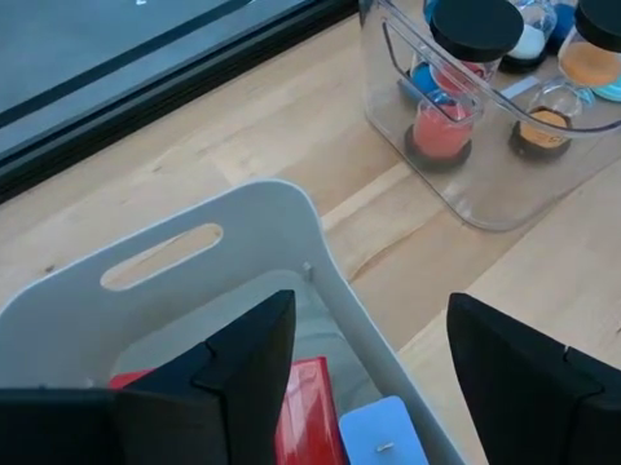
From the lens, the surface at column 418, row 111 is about 242mm away.
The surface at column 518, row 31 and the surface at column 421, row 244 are 127mm apart.
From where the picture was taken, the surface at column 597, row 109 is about 311mm away.
